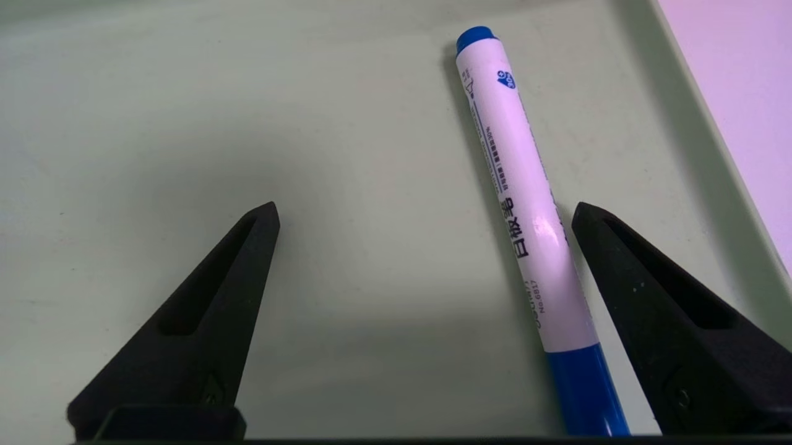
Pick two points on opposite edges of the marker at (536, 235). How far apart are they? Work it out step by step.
True span ≈ 1.6 cm
Edge pixels: (512, 243), (563, 227)
Span in the image = √((563 − 512)² + (243 − 227)²) = 53 px
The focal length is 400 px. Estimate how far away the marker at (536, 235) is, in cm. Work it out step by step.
Distance from the camera = focal length × true span / span in the image = 400 × 1.6 / 53 = 12.1 cm
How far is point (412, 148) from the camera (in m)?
0.140
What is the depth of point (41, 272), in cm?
13.0
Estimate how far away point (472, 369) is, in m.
0.123
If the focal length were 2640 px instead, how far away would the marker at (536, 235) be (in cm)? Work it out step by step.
Distance from the camera = focal length × true span / span in the image = 2640 × 1.6 / 53 = 79.7 cm
